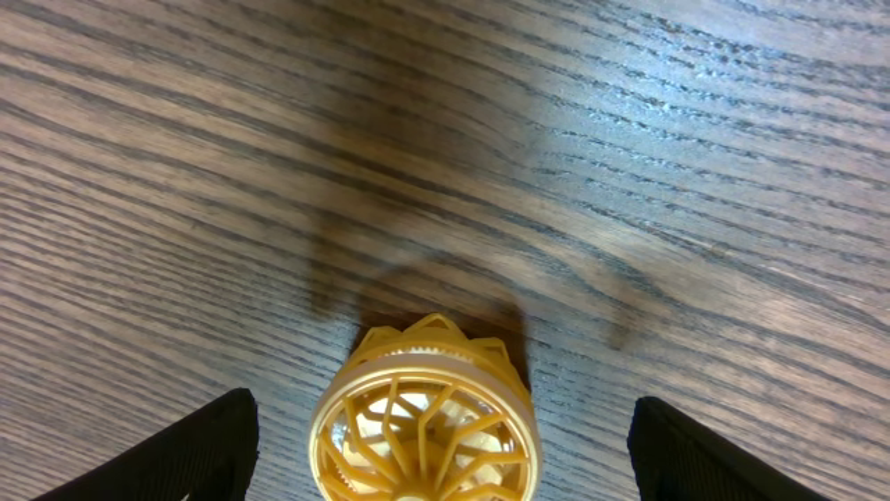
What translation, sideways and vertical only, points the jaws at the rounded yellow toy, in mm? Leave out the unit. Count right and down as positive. -3, 1
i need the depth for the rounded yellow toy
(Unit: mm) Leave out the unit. 92
